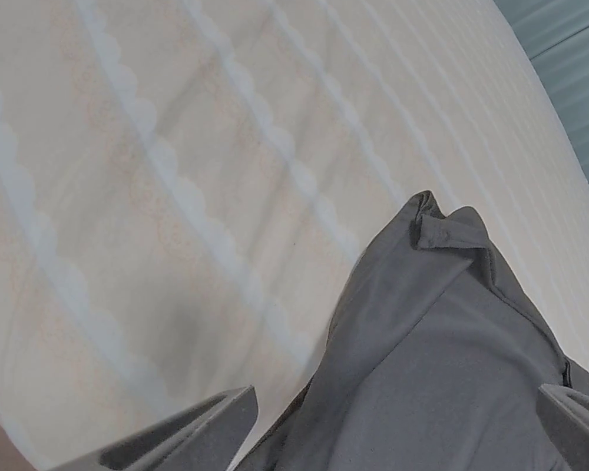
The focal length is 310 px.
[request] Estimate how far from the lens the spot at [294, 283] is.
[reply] 7.6 in
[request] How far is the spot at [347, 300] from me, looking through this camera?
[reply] 7.6 in
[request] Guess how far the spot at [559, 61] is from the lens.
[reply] 35.3 in
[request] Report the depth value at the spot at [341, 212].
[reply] 8.8 in
